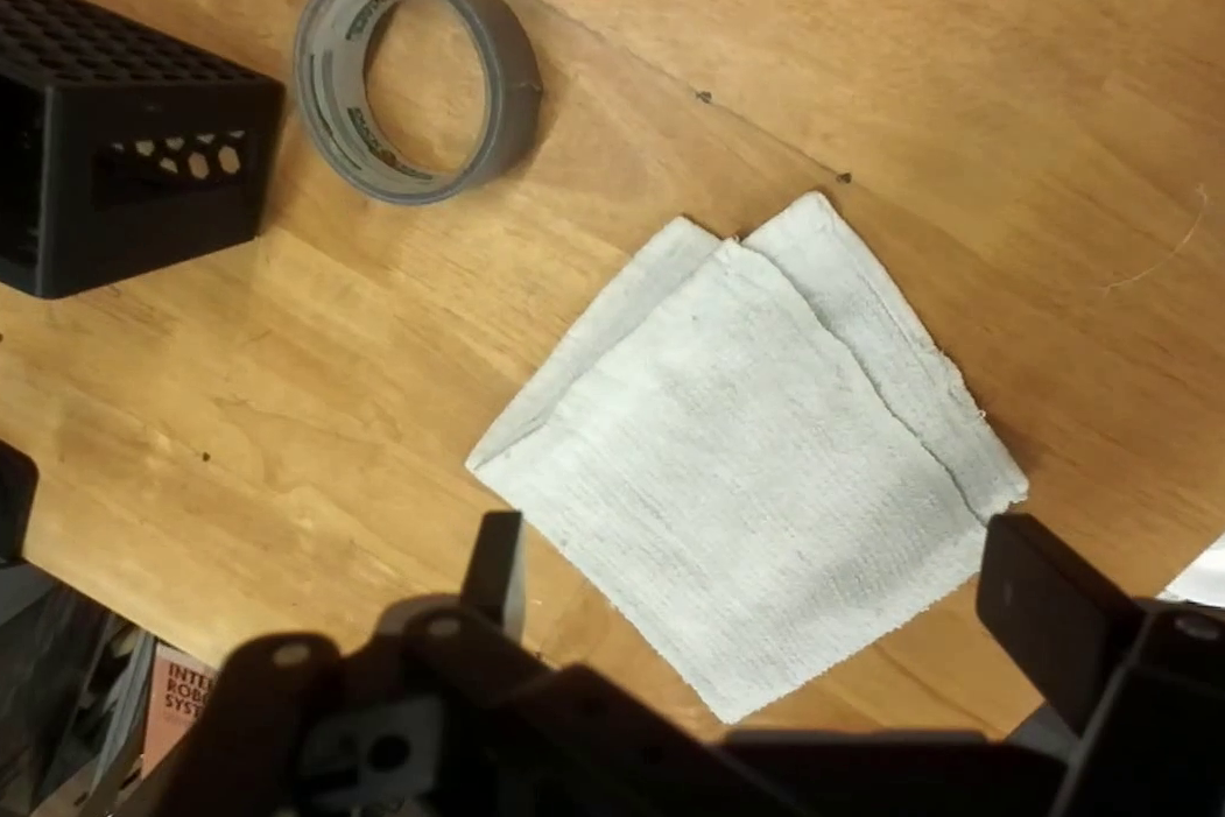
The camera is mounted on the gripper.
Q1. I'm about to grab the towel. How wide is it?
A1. Approx. 0.215 metres.

